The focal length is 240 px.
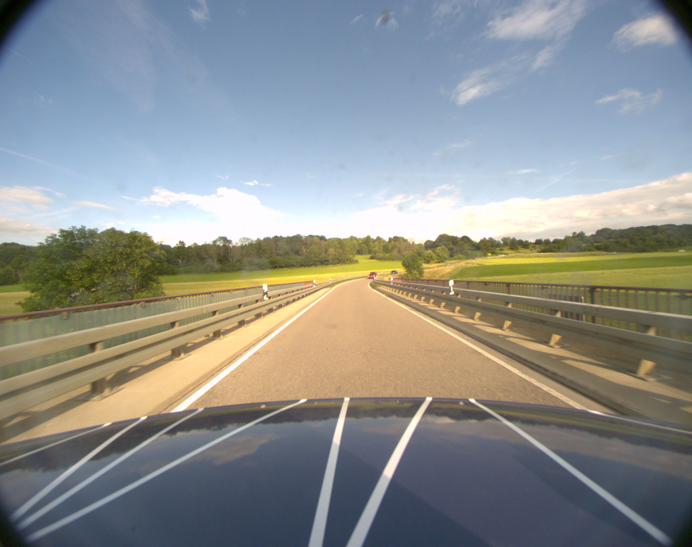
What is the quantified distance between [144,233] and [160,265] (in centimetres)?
445

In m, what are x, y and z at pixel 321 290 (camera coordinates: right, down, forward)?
(-2.73, 1.49, 26.02)

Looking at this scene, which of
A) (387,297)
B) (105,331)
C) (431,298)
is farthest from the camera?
(387,297)

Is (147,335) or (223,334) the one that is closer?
(147,335)

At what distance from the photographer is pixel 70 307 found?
73.7 feet

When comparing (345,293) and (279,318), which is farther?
(345,293)

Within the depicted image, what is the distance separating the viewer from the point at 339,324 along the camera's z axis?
8.14 metres

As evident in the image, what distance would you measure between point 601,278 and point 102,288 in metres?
112

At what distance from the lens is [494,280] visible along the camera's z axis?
73048 millimetres

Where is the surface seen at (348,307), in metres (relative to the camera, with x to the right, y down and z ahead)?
(0.06, 1.60, 12.66)

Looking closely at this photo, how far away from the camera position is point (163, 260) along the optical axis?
29476 mm

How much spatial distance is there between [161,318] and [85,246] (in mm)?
28413

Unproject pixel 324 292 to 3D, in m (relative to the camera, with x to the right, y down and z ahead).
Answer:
(-2.11, 1.52, 22.17)

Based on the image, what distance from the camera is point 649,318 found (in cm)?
373

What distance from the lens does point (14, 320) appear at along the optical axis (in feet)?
157

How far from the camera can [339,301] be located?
15617mm

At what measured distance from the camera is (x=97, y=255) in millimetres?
22581

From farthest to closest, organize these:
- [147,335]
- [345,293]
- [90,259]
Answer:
[90,259], [345,293], [147,335]

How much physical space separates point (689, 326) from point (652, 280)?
9738cm

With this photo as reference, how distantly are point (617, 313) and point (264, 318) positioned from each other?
923cm

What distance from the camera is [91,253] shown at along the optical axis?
73.0 ft

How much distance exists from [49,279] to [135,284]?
6.83 m
